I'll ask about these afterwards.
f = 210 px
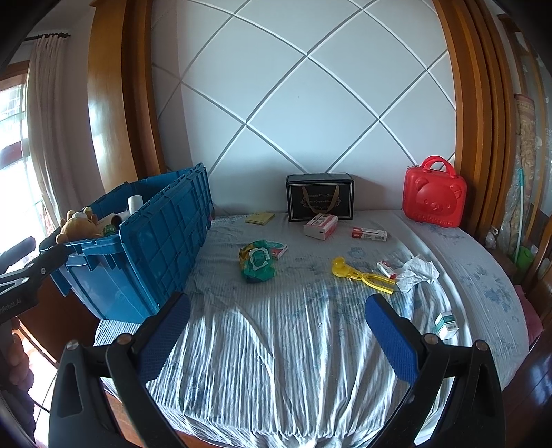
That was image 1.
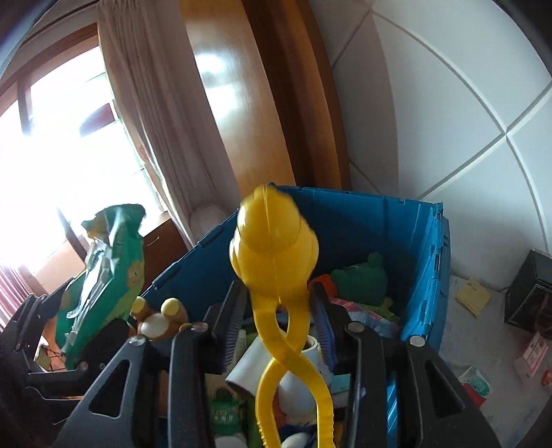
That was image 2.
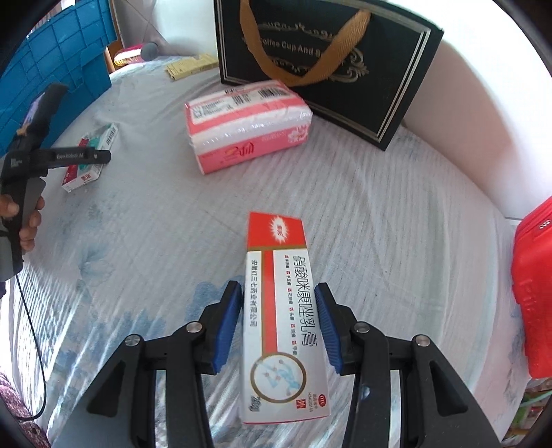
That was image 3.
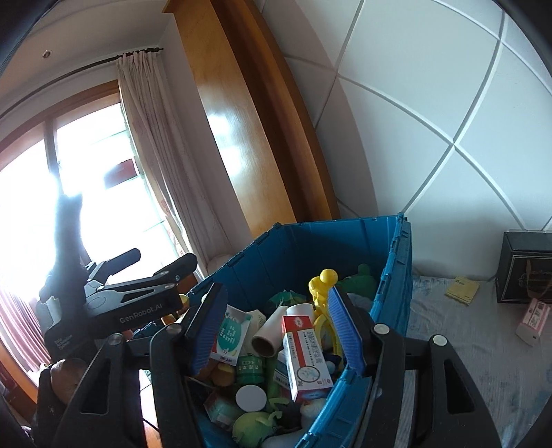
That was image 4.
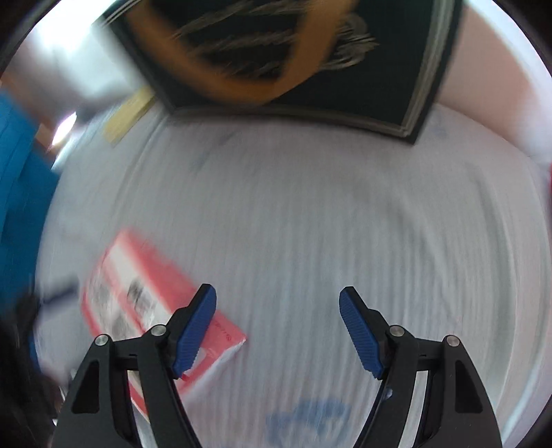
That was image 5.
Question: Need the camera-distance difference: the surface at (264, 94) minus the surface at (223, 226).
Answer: -1.3 in

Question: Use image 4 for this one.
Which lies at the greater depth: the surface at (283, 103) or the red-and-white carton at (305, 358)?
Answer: the surface at (283, 103)

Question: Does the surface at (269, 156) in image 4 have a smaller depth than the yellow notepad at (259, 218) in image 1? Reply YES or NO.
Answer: YES

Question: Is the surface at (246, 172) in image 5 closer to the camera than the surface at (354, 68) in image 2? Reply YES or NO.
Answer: YES

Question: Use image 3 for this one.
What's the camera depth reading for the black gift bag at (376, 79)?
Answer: 6.3 in

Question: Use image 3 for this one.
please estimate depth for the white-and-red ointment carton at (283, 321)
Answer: 3.9 in

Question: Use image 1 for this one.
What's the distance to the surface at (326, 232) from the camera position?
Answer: 30.0 in

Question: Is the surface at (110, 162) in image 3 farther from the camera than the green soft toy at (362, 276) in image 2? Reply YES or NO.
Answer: NO

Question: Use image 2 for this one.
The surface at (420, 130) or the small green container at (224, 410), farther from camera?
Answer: the surface at (420, 130)

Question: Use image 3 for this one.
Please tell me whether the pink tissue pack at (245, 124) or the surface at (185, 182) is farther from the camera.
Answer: the surface at (185, 182)

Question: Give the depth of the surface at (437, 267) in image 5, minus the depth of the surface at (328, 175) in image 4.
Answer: -22.3 in

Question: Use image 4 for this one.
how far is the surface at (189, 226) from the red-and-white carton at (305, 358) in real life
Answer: 47.0 in

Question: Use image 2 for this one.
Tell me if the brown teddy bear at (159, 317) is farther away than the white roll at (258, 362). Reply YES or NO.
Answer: YES

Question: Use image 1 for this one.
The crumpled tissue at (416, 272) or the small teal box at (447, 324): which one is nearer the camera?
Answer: the small teal box

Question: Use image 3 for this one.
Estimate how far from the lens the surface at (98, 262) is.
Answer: 6.3 in

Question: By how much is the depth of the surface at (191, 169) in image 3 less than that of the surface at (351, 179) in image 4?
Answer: 19.2 in

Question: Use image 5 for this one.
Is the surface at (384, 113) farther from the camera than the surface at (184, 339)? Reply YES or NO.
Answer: YES

